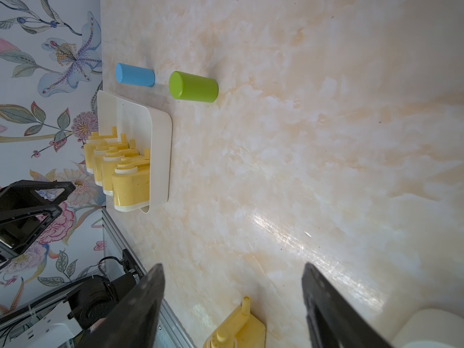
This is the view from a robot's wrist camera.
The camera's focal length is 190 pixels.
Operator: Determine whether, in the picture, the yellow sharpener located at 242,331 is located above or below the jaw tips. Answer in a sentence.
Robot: In the picture, the yellow sharpener located at 242,331 is below the jaw tips.
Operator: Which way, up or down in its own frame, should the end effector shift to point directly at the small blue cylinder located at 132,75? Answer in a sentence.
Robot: Go up.
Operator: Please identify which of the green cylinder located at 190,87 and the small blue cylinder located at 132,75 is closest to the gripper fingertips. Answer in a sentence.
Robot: Pretty sure it's the green cylinder.
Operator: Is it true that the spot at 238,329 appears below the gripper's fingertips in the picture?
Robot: Yes.
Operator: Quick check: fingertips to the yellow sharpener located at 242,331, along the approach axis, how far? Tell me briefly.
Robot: 6.9 cm or so.
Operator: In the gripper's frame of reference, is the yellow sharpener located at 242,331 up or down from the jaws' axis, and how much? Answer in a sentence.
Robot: You need 19.0 cm down.
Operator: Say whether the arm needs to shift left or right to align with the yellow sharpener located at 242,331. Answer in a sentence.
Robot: The answer is right.
